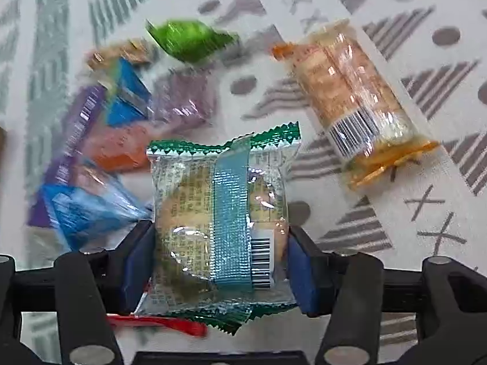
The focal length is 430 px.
In this picture, how far from the camera is the green foil sweet at 186,40 (mm)? -> Its depth is about 272 millimeters.
Can the hand, opened 40 millimeters, get around the green foil sweet at 186,40? -> Yep.
Give me a length estimate for the green foil sweet at 186,40. I need it in mm. -> It measures roughly 52 millimeters.
